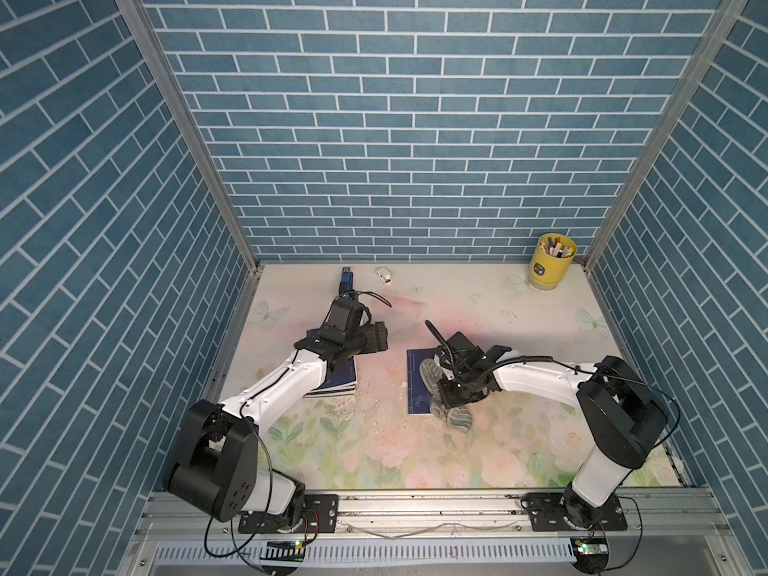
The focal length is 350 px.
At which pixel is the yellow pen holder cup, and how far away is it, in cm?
(550, 265), 108.7 cm
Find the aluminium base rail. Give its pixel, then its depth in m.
(416, 534), 0.733 m
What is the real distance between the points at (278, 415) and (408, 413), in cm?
43.6
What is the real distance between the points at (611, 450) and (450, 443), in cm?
42.5
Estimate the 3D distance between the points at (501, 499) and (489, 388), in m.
0.301
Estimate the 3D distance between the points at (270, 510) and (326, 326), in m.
0.325
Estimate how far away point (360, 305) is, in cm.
71.4
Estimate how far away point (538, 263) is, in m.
1.099
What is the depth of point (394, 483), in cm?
79.4
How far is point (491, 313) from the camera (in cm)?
110.7
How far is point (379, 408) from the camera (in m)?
0.905
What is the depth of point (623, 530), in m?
0.737
